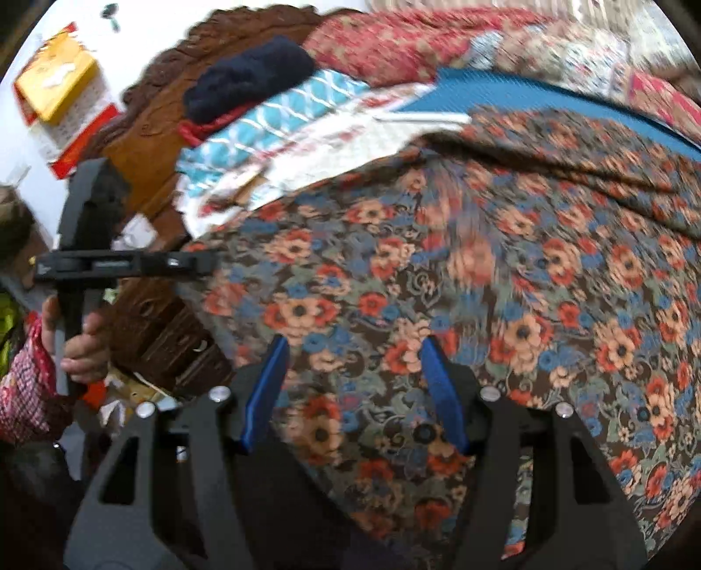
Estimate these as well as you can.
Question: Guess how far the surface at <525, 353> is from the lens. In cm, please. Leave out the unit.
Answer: 14.6

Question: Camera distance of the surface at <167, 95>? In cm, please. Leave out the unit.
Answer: 62.5

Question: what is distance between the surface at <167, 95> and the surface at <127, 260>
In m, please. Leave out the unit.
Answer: 0.999

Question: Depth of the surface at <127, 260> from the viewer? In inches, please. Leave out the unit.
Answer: 4.3

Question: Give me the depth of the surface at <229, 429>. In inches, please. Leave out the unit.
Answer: 2.4

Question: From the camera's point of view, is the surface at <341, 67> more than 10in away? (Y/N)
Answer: Y

